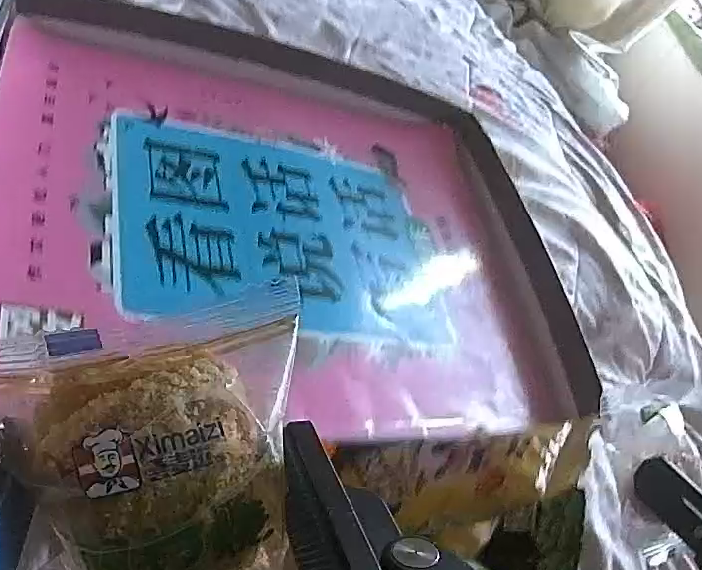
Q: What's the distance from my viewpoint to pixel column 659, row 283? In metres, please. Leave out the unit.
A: 0.523
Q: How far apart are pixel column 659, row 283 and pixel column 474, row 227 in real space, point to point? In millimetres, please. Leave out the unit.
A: 268
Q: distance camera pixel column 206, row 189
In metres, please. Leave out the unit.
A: 0.268
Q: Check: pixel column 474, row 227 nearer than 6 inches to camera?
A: No
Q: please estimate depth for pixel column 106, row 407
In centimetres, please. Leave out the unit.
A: 9.1
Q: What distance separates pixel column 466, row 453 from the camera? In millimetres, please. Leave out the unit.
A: 168
